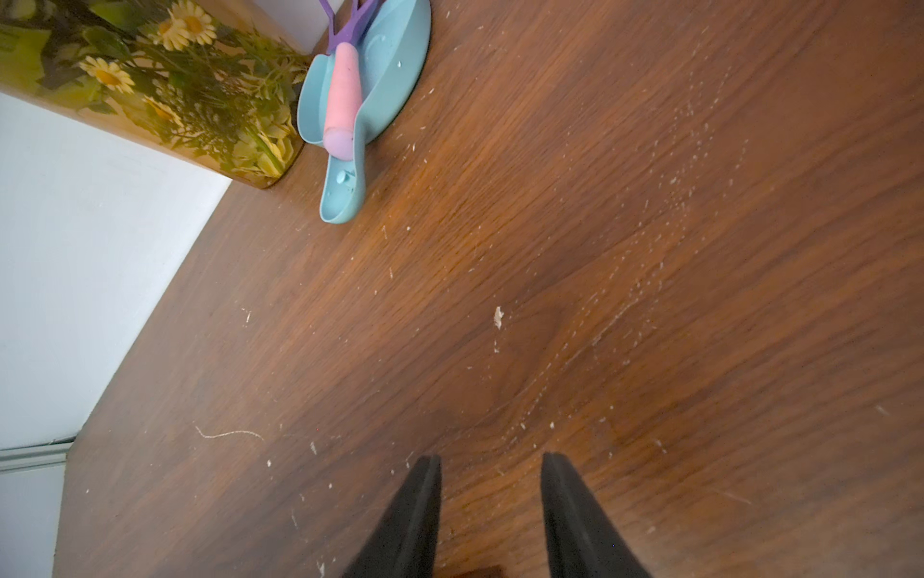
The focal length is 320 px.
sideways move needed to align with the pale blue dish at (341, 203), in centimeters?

left: 9.6

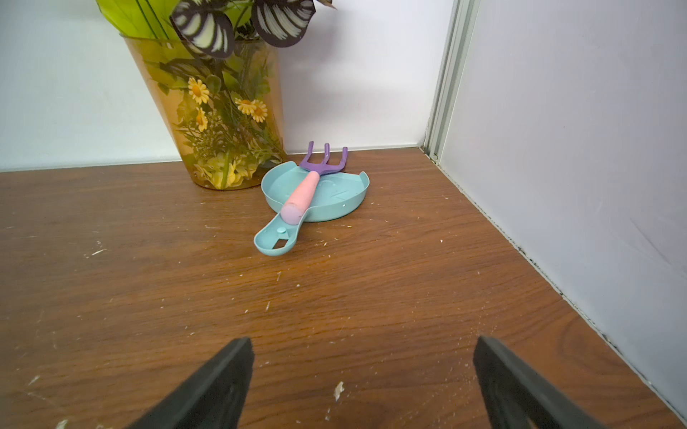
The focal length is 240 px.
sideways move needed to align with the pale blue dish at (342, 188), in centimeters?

left: 2.2

